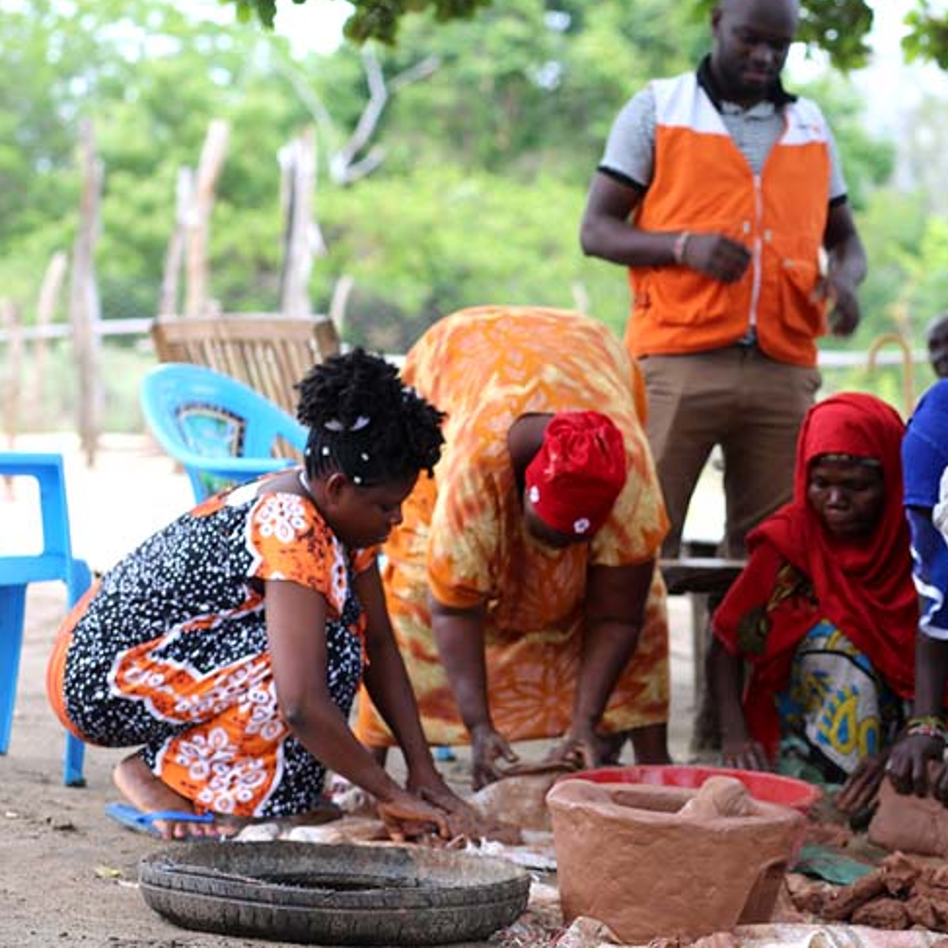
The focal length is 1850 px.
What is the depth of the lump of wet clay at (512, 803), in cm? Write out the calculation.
Edges: (471, 801), (566, 771)
Actual span ≈ 22.6 cm
Span in the image = √((566 - 471)² + (801 - 771)²) = 100 px
Depth = focal length × actual span / span in the image = 1850 × 22.6 / 100 = 418.1 cm
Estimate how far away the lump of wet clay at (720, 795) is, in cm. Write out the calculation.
Edges: (676, 813), (755, 805)
Actual span ≈ 13.8 cm
Span in the image = √((755 - 676)² + (813 - 805)²) = 79 px
Depth = focal length × actual span / span in the image = 1850 × 13.8 / 79 = 323.2 cm
